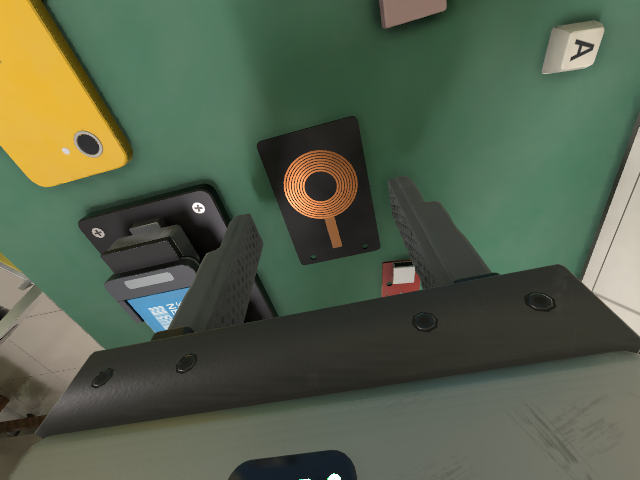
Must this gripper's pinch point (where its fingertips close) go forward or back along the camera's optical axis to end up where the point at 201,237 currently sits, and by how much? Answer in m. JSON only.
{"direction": "forward", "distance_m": 0.026}

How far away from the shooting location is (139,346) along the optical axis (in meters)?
0.073

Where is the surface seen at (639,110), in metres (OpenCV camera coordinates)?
(0.156, -0.063, 0.147)

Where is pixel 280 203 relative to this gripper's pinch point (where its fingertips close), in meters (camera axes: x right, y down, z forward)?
(-0.024, -0.008, 0.021)

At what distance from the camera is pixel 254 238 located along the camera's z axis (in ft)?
0.485

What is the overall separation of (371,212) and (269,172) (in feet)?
0.206

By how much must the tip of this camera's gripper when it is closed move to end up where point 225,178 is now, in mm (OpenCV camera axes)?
(-53, -20, 14)

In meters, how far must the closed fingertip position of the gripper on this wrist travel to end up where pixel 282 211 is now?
0.033

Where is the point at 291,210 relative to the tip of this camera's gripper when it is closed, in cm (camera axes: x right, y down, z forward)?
(-1.7, -0.4, 2.4)

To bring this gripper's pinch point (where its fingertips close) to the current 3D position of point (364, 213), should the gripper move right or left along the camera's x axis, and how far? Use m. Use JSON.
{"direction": "right", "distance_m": 0.025}

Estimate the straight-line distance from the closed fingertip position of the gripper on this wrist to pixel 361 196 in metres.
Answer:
0.032

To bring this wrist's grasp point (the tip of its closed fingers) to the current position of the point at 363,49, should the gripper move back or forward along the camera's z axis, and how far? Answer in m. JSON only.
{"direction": "back", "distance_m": 0.020}

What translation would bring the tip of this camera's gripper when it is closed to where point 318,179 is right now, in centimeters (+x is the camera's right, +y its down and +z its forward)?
(-0.2, -2.0, 1.3)

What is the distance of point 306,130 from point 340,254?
0.080 m

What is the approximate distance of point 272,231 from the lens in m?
0.186

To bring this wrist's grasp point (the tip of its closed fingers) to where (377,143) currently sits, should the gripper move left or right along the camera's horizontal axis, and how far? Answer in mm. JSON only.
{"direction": "right", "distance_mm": 29}

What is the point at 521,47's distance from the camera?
13.2 cm

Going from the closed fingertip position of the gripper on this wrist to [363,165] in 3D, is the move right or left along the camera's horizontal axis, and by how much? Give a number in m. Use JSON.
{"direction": "right", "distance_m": 0.022}

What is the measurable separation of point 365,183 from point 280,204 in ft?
0.163

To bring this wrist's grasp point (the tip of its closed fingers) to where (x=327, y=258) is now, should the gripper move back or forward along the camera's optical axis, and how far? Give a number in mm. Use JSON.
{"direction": "forward", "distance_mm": 44}
